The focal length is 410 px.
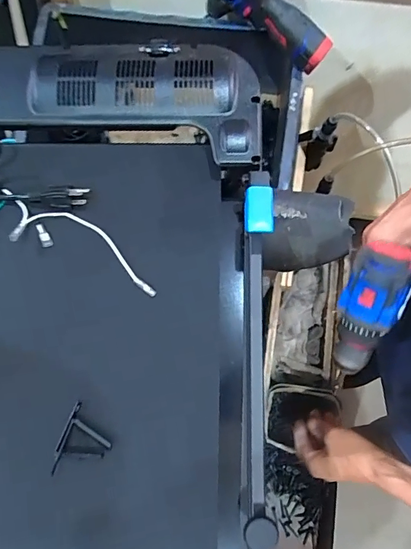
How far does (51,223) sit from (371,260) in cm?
35.2

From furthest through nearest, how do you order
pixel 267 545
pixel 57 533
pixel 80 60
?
pixel 80 60 > pixel 57 533 > pixel 267 545

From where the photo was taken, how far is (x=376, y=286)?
0.389m

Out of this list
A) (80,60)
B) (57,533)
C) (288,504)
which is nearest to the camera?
(57,533)

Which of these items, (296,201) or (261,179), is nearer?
(261,179)

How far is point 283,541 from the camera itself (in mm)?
653

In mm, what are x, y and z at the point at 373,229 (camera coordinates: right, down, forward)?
(176, -42, 448)

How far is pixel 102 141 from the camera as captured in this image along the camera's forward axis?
542 mm

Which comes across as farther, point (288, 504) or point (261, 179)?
point (288, 504)

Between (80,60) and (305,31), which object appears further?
(305,31)

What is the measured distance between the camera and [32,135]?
53.3cm

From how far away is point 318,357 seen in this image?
0.781 meters

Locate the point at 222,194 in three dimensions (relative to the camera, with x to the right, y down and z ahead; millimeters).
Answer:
(20, -91, 522)

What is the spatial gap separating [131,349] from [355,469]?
31.8 centimetres

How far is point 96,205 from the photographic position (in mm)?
503

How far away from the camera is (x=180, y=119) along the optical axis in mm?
519

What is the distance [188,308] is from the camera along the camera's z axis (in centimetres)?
55.3

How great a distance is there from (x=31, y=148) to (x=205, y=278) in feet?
0.893

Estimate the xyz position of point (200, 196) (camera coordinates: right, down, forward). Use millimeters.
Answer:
(-7, -90, 523)

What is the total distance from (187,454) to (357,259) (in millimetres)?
333

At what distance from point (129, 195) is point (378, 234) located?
28.6 cm

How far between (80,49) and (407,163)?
2.695ft

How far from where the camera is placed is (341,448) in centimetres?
49.4
